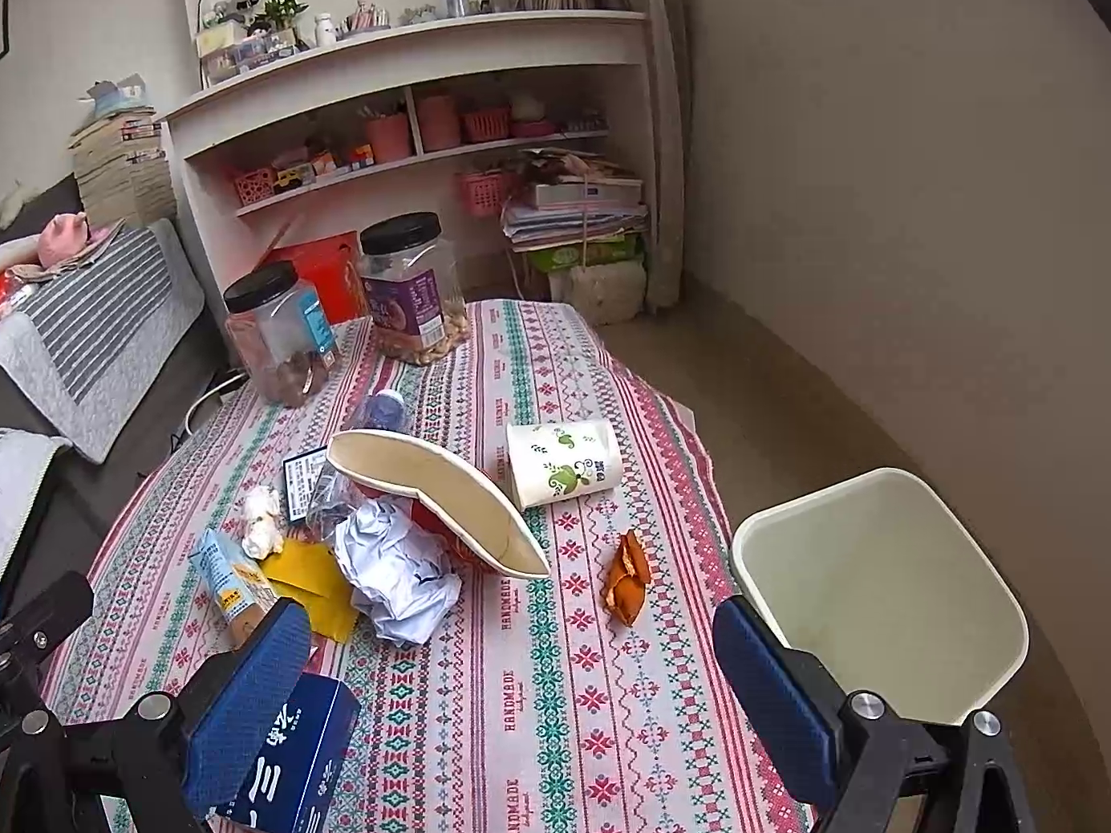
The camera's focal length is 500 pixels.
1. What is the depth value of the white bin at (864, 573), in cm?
Approx. 41.7 cm.
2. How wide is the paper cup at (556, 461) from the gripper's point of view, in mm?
Approx. 59 mm.
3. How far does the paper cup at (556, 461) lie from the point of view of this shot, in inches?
Approx. 14.3 in.
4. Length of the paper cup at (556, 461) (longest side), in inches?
Approx. 3.3 in.
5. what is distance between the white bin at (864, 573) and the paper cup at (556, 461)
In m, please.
Approx. 0.362 m.
